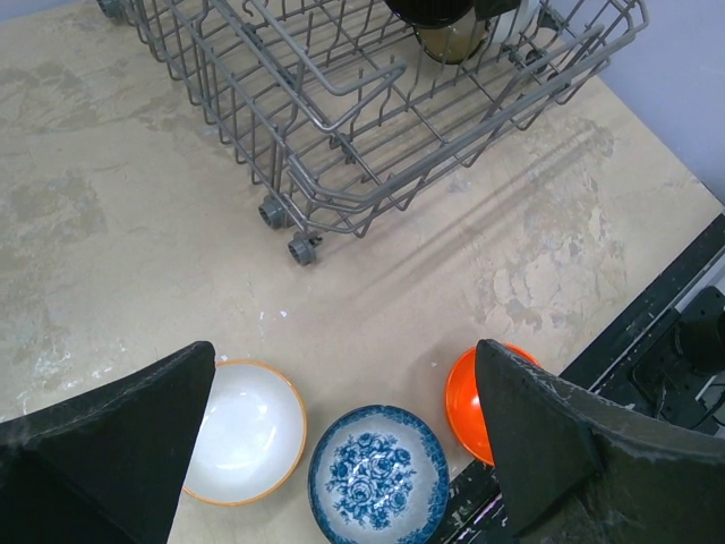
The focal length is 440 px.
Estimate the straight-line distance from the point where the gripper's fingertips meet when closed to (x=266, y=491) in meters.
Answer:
0.26

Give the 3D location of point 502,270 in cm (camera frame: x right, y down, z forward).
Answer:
(16.0, -0.7, 52.5)

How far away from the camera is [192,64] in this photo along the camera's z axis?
1.740 ft

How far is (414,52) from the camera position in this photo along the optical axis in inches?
24.22

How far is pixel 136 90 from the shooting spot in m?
0.51

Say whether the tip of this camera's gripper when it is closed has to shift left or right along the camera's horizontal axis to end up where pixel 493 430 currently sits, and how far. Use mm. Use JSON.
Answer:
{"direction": "right", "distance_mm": 44}

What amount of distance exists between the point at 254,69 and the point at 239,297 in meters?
0.29

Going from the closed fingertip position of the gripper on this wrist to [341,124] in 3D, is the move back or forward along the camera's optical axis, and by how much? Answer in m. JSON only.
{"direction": "forward", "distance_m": 0.158}

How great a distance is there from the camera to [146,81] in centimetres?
51.3

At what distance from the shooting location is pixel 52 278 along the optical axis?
0.41 metres

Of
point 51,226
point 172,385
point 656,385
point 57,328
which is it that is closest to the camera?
point 172,385

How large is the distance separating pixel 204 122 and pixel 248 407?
328 mm

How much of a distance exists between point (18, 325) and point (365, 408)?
1.055ft

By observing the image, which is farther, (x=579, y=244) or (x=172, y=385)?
(x=579, y=244)

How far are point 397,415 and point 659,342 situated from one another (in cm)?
36.0

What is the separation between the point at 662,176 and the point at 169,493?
2.450ft

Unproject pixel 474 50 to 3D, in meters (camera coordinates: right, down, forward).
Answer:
(0.135, -0.288, 0.559)

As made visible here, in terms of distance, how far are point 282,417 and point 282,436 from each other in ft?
0.05

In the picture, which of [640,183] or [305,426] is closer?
[305,426]

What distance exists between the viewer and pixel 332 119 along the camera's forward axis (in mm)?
547

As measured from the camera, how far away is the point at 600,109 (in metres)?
0.67

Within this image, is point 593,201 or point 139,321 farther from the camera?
point 593,201

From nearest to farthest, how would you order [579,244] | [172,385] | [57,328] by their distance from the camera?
[172,385] → [57,328] → [579,244]

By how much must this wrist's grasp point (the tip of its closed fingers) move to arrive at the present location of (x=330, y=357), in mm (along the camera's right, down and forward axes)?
(-30, 57, 296)

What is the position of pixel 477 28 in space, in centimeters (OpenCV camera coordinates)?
(13.0, -29.4, 52.1)

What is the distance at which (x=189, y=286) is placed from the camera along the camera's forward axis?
0.44m

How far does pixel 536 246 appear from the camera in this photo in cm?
54.8
